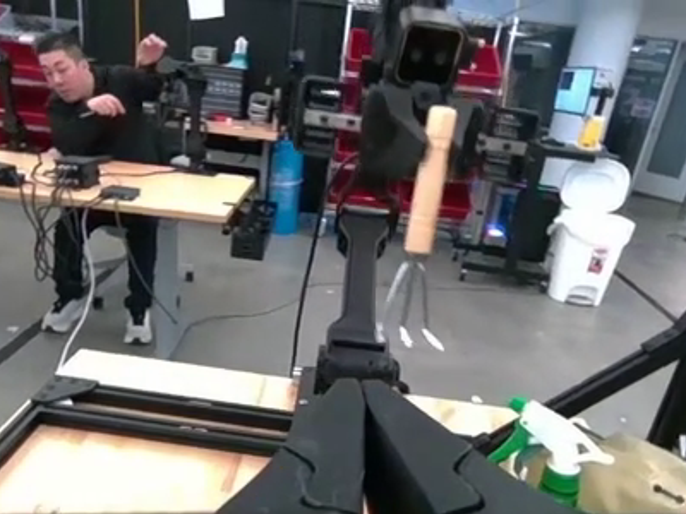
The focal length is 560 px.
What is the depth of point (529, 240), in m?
3.887
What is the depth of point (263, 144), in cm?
405.2
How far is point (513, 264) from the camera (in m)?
3.923
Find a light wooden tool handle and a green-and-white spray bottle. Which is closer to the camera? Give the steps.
Light wooden tool handle: at (441, 113), depth ≈ 34.6 cm
Green-and-white spray bottle: at (544, 429), depth ≈ 48.6 cm
Comparison: 34.6 < 48.6
Answer: light wooden tool handle
